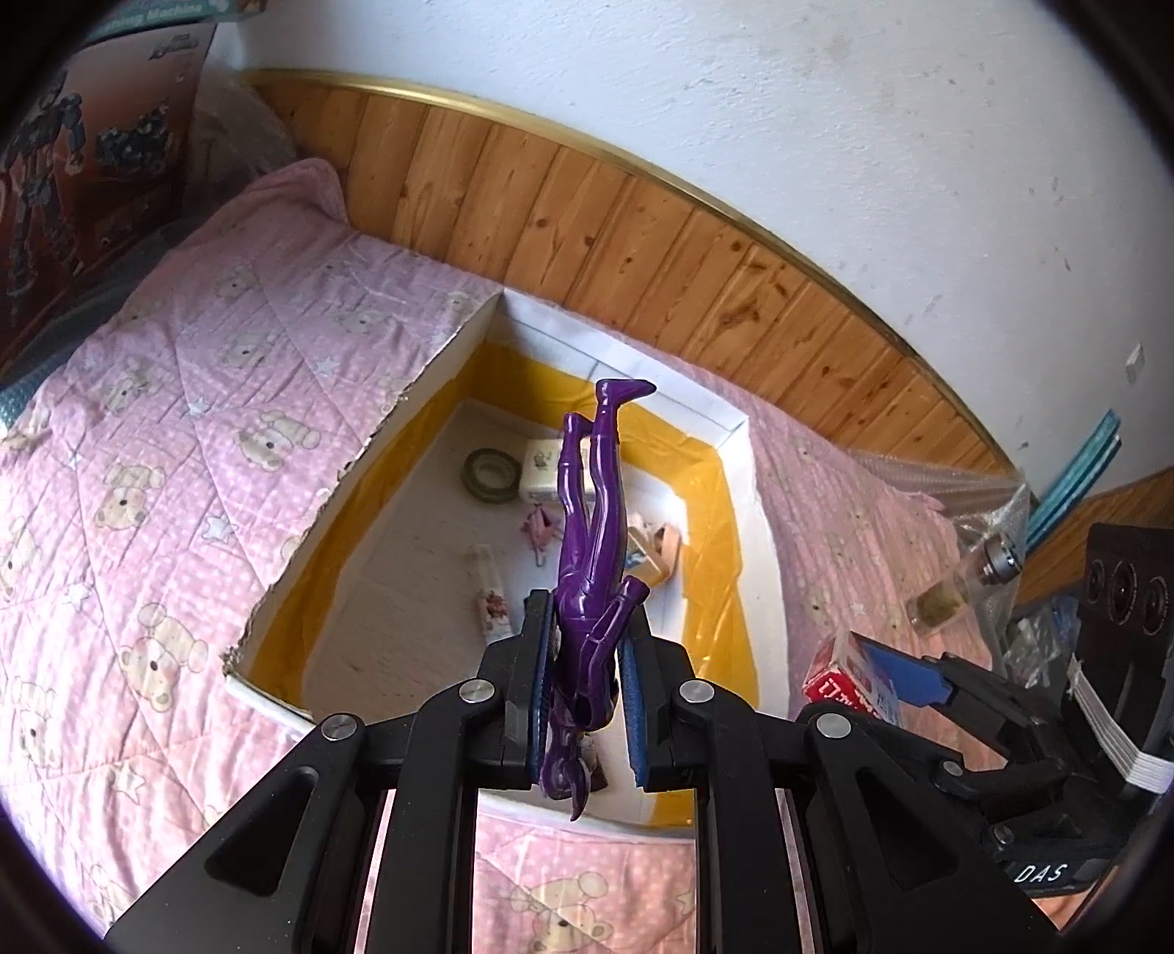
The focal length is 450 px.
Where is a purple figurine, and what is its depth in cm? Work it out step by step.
Pixel: (593, 601)
Opposite edges: (554, 596), (643, 601)
Apparent size = sqrt((643 - 554)^2 + (601 - 596)^2) = 89 px
Actual size ≈ 2.2 cm
Depth = focal length * actual size / apparent size = 450 * 2.2 / 89 = 11.1 cm
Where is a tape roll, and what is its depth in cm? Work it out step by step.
Pixel: (491, 475)
Opposite edges: (461, 470), (519, 480)
Apparent size = sqrt((519 - 461)^2 + (480 - 470)^2) = 59 px
Actual size ≈ 4.7 cm
Depth = focal length * actual size / apparent size = 450 * 4.7 / 59 = 35.8 cm
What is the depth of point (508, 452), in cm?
37.7
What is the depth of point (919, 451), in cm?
69.8
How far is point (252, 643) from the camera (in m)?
0.116
